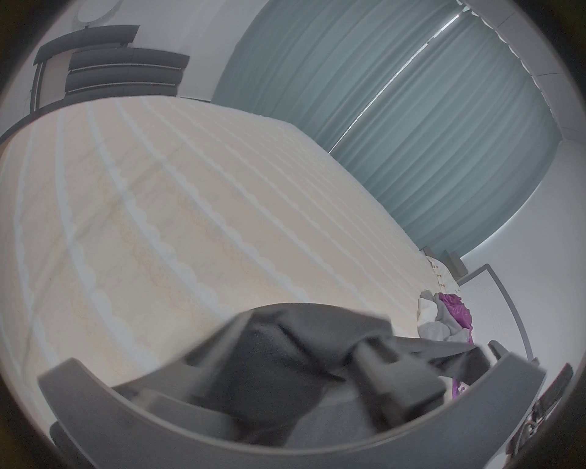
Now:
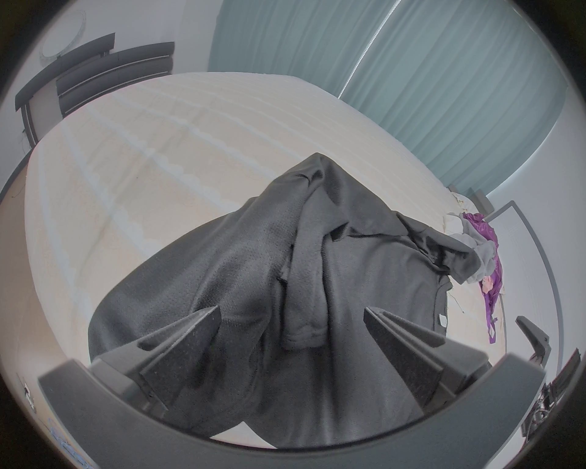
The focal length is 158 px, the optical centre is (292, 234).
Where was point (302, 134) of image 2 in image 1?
[272, 215]
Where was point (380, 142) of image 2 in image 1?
[363, 212]
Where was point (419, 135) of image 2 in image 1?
[401, 198]
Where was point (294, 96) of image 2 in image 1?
[280, 150]
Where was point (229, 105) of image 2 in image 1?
[192, 159]
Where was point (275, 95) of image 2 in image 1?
[259, 147]
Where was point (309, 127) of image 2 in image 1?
[284, 201]
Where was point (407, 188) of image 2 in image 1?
[385, 275]
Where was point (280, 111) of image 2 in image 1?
[255, 174]
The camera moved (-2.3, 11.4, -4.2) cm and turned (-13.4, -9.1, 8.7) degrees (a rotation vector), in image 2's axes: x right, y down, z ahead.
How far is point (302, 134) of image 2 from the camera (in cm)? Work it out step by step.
Match in image 1: (272, 215)
Lens distortion: too large to triangulate
Depth by eye ~ 28.8 cm
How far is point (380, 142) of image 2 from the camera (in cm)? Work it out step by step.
Match in image 1: (363, 212)
Lens distortion: too large to triangulate
Depth by eye ~ 54.4 cm
